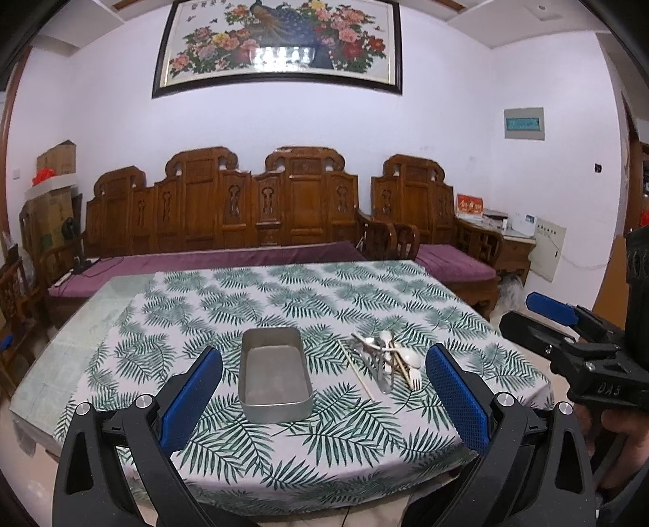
Distance of pixel 397,414 from camera < 60 cm? (Y/N)
Y.

I need to know which of pixel 392,366 and pixel 162,111 is farther from the camera. Use a full sentence.
Between pixel 392,366 and pixel 162,111, the one lying at greater depth is pixel 162,111.

Farther one, pixel 314,436 or pixel 328,145? Use a full sentence.
Of the pair pixel 314,436 and pixel 328,145, the one farther out is pixel 328,145.

what depth is pixel 421,164 at
Use a full sentence.
Looking through the camera, pixel 421,164 is about 169 cm away.

From the camera, how far is pixel 250,172? Use a full sentence.
The camera sees pixel 250,172 at a depth of 152 cm.

how far is it pixel 421,164 to pixel 397,414
Tell me briefly.
Straight-line distance, pixel 421,164 to pixel 397,414: 177 cm.

